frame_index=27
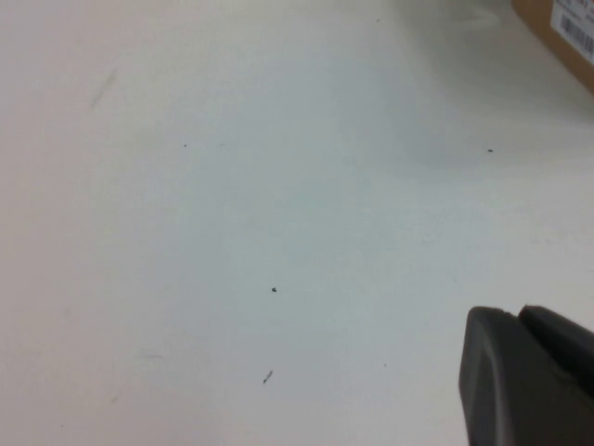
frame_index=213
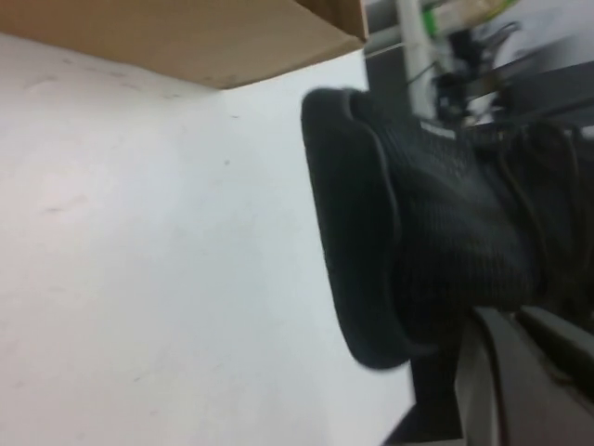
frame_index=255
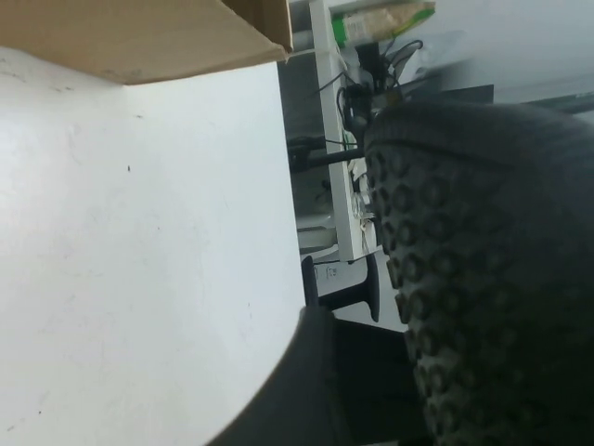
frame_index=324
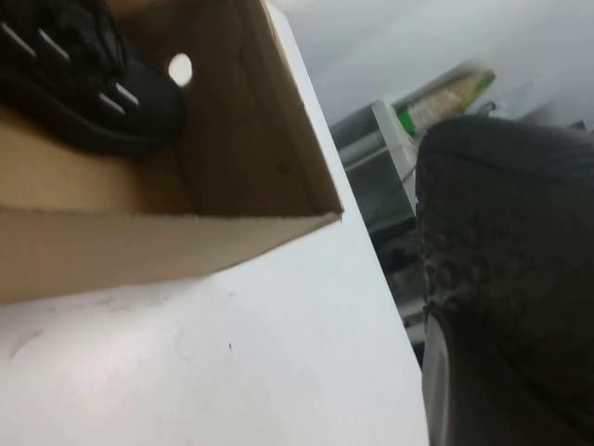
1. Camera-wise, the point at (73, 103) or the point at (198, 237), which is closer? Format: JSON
{"estimate": "point at (198, 237)"}
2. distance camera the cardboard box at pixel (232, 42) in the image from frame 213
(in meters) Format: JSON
{"estimate_m": 0.347}
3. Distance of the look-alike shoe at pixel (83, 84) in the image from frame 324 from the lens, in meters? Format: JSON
{"estimate_m": 0.336}
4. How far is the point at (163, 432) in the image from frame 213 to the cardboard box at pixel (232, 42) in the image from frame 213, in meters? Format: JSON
{"estimate_m": 0.243}
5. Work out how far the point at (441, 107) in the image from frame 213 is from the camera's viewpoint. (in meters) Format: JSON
{"estimate_m": 1.411}
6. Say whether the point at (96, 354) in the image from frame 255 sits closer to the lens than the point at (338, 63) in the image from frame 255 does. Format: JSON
{"estimate": true}
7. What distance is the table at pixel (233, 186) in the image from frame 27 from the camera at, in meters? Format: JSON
{"estimate_m": 0.358}
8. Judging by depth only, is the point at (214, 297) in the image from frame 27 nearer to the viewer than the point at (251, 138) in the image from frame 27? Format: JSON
{"estimate": true}
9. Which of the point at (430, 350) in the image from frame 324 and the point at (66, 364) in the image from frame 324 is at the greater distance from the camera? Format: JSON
{"estimate": "point at (66, 364) in the image from frame 324"}
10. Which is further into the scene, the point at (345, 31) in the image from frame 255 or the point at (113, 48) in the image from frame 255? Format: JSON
{"estimate": "point at (345, 31) in the image from frame 255"}
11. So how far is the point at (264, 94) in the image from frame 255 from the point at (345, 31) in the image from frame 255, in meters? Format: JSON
{"estimate_m": 0.724}
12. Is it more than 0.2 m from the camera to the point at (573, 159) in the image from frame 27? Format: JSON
{"estimate": true}
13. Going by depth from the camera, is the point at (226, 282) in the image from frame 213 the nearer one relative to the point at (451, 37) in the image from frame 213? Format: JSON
{"estimate": true}
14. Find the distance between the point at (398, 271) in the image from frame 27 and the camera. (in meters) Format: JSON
{"estimate_m": 0.292}
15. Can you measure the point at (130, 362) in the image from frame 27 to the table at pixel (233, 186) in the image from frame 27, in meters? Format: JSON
{"estimate_m": 0.135}
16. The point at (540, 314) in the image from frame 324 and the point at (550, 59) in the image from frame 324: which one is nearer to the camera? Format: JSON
{"estimate": "point at (540, 314) in the image from frame 324"}
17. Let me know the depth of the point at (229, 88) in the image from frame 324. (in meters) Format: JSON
{"estimate_m": 0.453}
